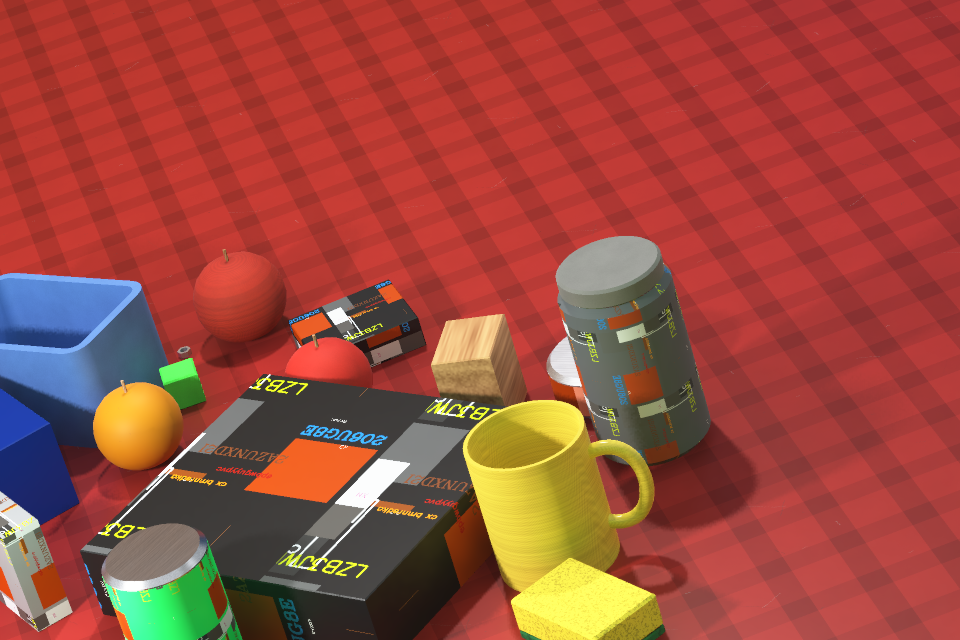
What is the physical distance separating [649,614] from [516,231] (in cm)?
60.4

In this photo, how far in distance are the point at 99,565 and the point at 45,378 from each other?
0.262m

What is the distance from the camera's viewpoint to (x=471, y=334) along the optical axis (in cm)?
283.3

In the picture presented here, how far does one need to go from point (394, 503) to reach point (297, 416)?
0.164 meters

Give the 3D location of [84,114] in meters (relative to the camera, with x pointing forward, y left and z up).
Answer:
(3.491, 0.354, 0.184)

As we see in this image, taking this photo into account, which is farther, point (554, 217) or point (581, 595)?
point (554, 217)

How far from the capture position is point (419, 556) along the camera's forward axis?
2.639 metres

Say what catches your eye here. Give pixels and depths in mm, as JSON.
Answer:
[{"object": "box", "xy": [323, 509], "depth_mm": 2705}, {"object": "mug", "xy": [547, 490], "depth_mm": 2607}]

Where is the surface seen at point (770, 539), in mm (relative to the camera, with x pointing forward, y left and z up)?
(2636, -196, -148)

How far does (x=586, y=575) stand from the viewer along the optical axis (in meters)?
2.598

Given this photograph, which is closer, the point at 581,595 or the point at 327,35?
the point at 581,595

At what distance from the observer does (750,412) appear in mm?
2779

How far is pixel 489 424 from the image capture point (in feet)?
8.741

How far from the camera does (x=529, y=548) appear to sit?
8.630 feet

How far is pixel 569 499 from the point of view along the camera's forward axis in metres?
2.616

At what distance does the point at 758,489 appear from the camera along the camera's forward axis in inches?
105.96

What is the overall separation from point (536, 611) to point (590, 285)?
246 millimetres

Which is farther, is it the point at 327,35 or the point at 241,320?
the point at 327,35
